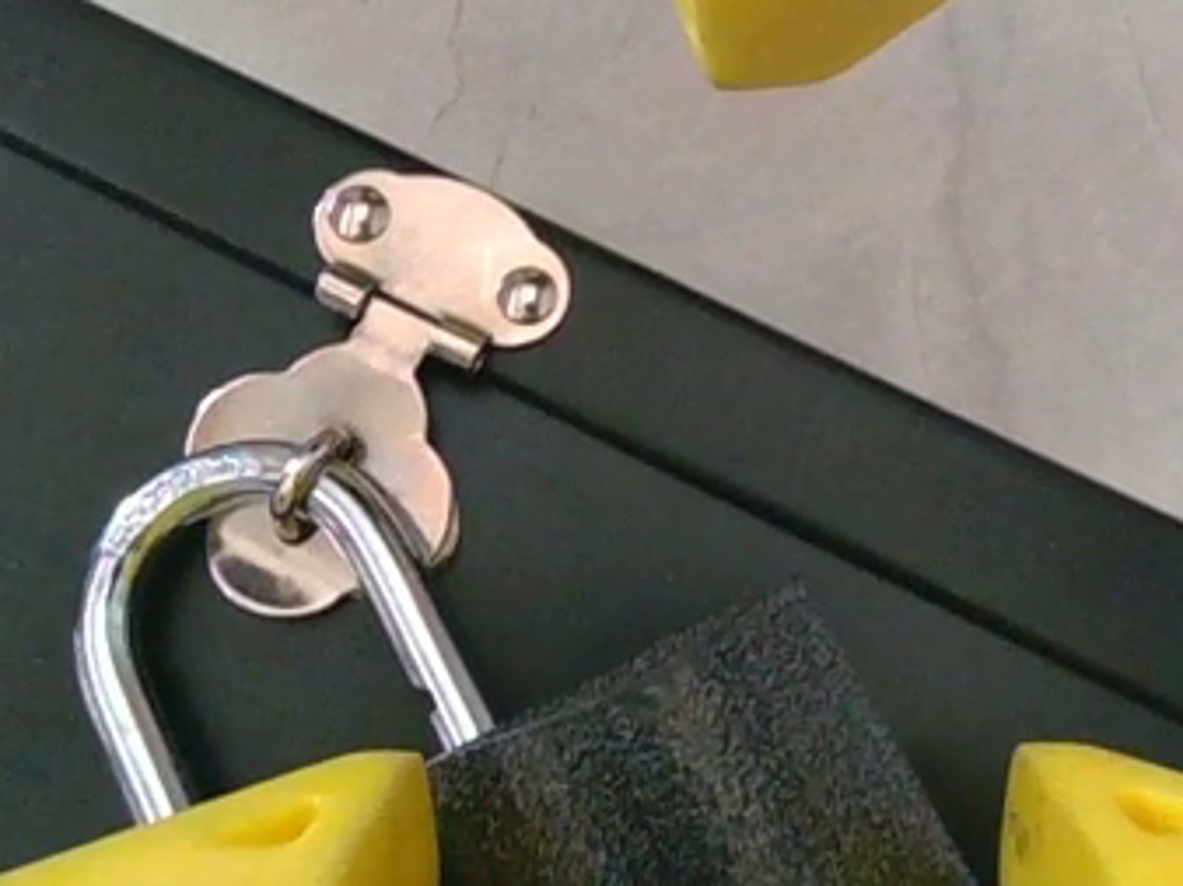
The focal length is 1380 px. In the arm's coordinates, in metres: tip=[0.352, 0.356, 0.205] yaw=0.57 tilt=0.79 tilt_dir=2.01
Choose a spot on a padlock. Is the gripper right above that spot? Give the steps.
Padlock: at (554, 814)
Where the gripper would land: (715, 827)
Gap right in the image ≈ -0.010 m
Gap up in the image ≈ 0.001 m
Image right, in the arm's axes = (cos(yaw), sin(yaw)) = (cos(0.57), sin(0.57)) = (0.842, 0.540)
Image up, in the arm's axes = (-sin(yaw), cos(yaw)) = (-0.540, 0.842)
Move = gap right × image right + gap up × image up = -0.010 × (0.842, 0.540) + 0.001 × (-0.540, 0.842) = (-0.009, -0.005) m
New position = tip + move = (0.352, 0.356) + (-0.009, -0.005) = (0.343, 0.351) m
Distance to move = √((-0.009)² + (-0.005)²) = 0.010 m
Lined up (within 0.02 m)? 0.010 < 0.02, so yes
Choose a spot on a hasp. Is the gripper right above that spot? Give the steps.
Hasp: at (372, 379)
Where the gripper would land: (715, 827)
Gap right in the image ≈ -0.026 m
Gap up in the image ≈ 0.033 m
Image right, in the arm's axes = (cos(yaw), sin(yaw)) = (cos(0.57), sin(0.57)) = (0.842, 0.540)
Image up, in the arm's axes = (-sin(yaw), cos(yaw)) = (-0.540, 0.842)
Move = gap right × image right + gap up × image up = -0.026 × (0.842, 0.540) + 0.033 × (-0.540, 0.842) = (-0.040, 0.014) m
New position = tip + move = (0.352, 0.356) + (-0.040, 0.014) = (0.312, 0.370) m
Distance to move = √((-0.040)² + 0.014²) = 0.042 m
Lined up (within 0.02 m)? 0.042 ≥ 0.02, so no
